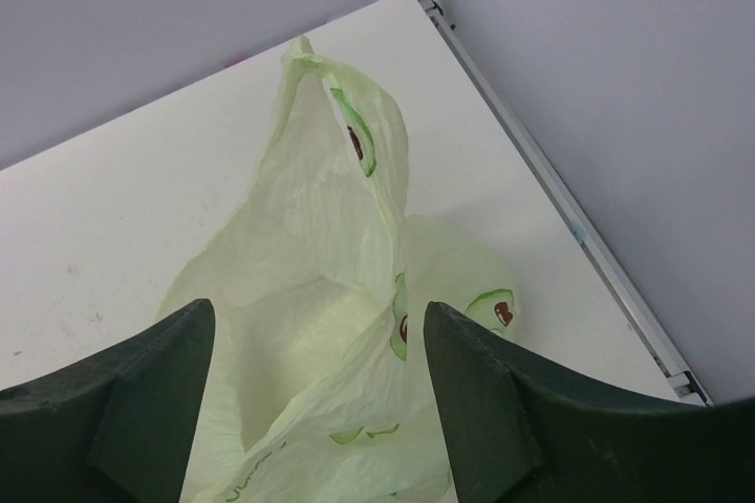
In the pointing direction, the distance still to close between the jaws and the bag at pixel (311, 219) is 199mm.
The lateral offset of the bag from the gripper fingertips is 9mm left.
